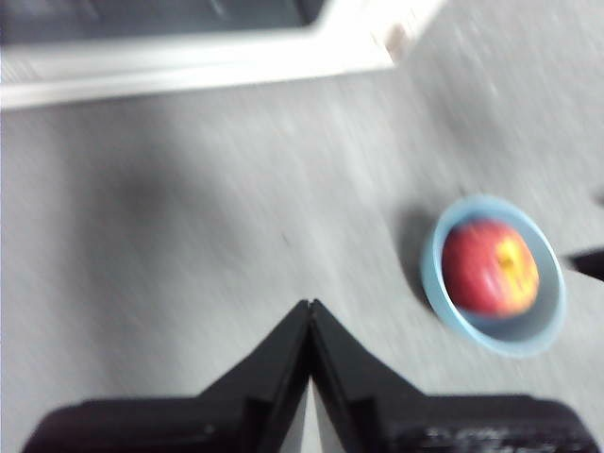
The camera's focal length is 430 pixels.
**Question:** How far does the TCP still need to travel forward to reach the level of the blue bowl seen at (544, 327)? Use millimetres.
**Answer:** Roughly 187mm.

**Question:** What movement along the gripper's own three axes takes its tips to the oven seen at (208, 56)? Use millimetres.
**Answer:** Left by 77mm / up by 78mm / forward by 244mm.

**Question:** How far does the arm still need to advance before the fingertips are even with the apple seen at (488, 266)? Use millimetres.
**Answer:** Roughly 200mm.

**Question:** Quick one: is the blue bowl seen at (544, 327) leftward of the tool tip?
**Answer:** No.

